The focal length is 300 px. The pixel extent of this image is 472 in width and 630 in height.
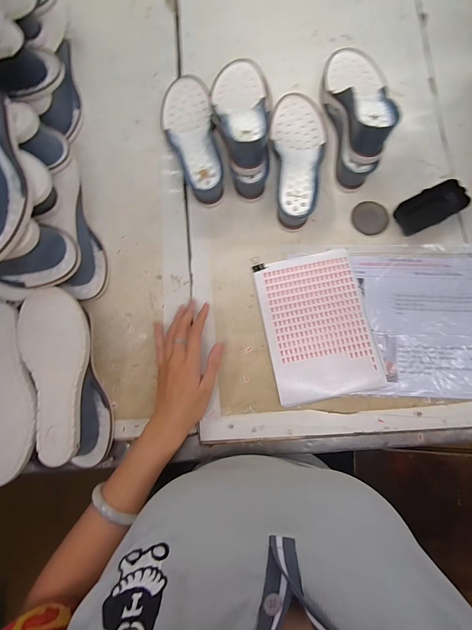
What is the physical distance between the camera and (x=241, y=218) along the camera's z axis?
48.5 centimetres

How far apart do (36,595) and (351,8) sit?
3.200 feet

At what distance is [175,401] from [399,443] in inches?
12.96

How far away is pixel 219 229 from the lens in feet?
1.590

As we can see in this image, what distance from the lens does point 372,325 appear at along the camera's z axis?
0.444 meters

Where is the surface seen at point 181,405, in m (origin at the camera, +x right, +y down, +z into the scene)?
(-0.070, 0.117, 0.387)

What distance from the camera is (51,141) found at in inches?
16.72

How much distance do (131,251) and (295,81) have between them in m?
0.412

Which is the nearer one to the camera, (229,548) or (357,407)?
(229,548)

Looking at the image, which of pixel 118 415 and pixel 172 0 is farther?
pixel 172 0

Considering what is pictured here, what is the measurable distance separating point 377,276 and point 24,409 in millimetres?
530

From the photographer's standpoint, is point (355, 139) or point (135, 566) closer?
point (135, 566)

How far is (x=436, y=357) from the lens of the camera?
1.414 feet

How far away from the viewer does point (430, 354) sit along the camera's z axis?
43.3 cm

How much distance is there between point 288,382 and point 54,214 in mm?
410

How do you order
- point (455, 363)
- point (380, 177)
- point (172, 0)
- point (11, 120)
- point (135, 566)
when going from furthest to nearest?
point (172, 0) → point (380, 177) → point (455, 363) → point (11, 120) → point (135, 566)

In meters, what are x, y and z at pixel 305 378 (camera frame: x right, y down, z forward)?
(0.102, 0.092, 0.435)

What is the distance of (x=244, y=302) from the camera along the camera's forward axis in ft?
1.525

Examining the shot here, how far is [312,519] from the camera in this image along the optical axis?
246 mm

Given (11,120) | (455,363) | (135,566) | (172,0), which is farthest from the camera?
(172,0)

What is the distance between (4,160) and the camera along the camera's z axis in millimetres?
344

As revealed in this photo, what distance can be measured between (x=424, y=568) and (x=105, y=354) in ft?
1.434

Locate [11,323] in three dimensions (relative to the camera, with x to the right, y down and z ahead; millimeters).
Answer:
(-306, 12, 407)
